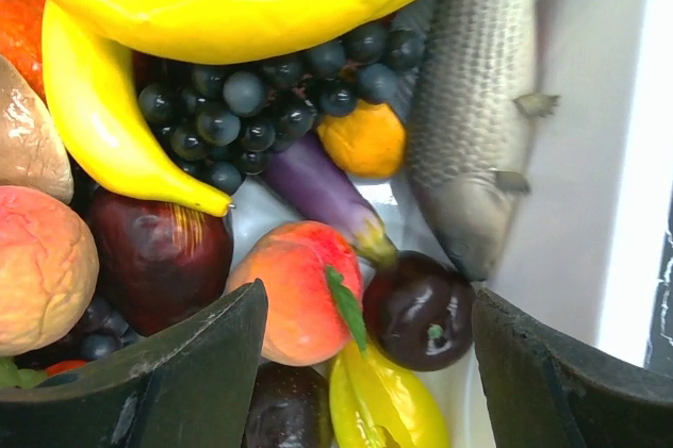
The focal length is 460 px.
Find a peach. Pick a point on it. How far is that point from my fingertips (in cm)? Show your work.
Where the fingertips would meet: at (366, 294), depth ≈ 14.9 cm
Peach: at (13, 247), depth ≈ 15.9 cm
Forward = object depth − fingertip depth = 15.9 − 14.9 = 1.0 cm
Right of the fingertips ≈ -12.4 cm
Down from the fingertips ≈ -1.5 cm
Distance = √(forward² + right² + down²) = √(1.0² + (-12.4)² + (-1.5)²) = 12.5 cm
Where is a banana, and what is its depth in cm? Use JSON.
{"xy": [116, 151], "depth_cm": 18.9}
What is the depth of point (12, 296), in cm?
15.9
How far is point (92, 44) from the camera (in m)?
0.182
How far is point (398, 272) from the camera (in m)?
0.238
